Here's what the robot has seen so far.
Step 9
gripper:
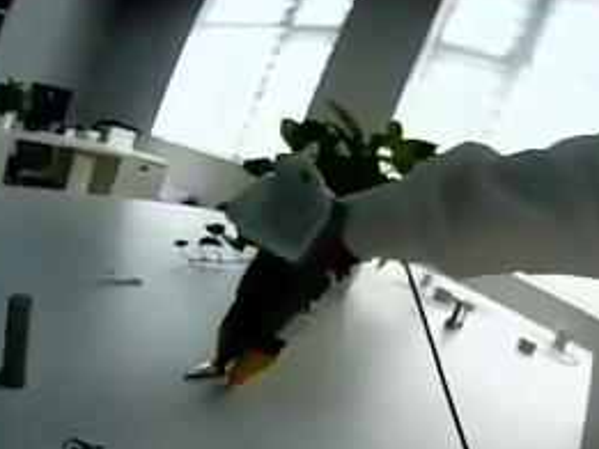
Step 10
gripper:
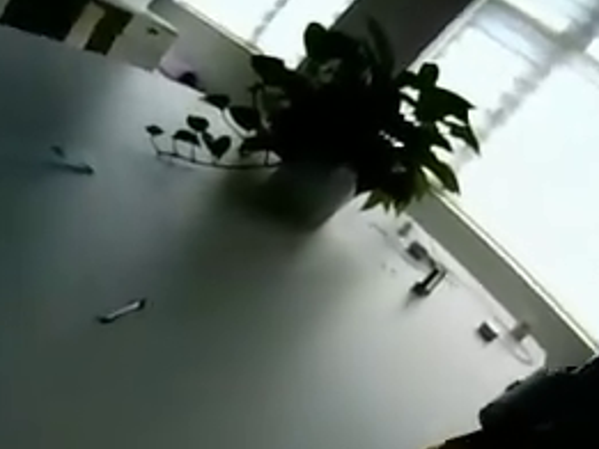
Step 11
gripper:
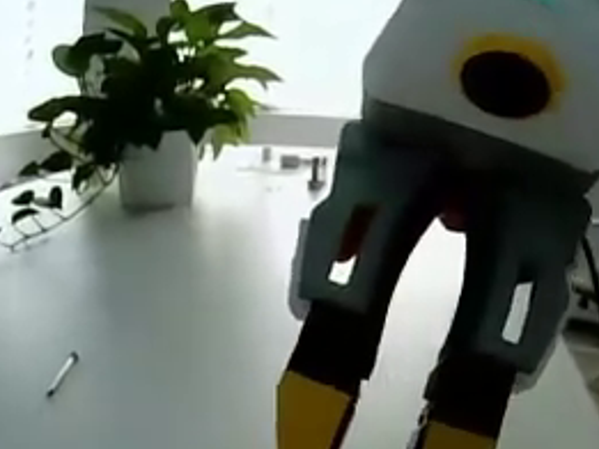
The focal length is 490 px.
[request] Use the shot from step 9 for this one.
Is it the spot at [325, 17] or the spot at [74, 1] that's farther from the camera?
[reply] the spot at [74, 1]
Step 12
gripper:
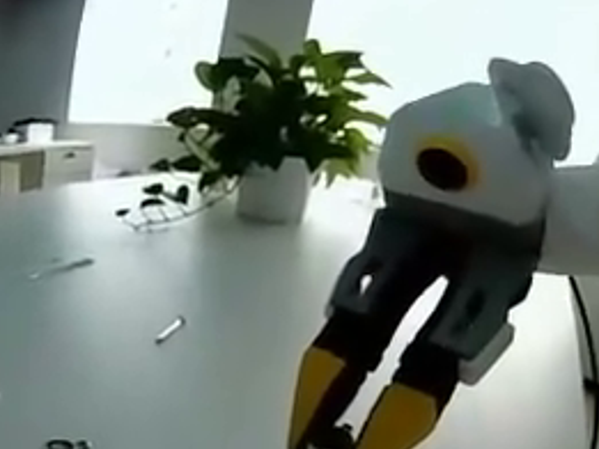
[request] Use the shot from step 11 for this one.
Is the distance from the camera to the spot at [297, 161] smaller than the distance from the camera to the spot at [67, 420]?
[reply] Nope
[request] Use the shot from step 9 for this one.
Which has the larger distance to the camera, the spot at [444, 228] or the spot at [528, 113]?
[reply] The more distant is the spot at [528, 113].
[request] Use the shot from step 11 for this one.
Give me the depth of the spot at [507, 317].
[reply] That's 0.13m.
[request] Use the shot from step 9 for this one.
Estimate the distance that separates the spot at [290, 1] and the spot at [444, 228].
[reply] Estimated: 3.74m.
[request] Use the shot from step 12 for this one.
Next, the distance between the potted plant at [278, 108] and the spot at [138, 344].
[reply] Straight line: 0.59m.
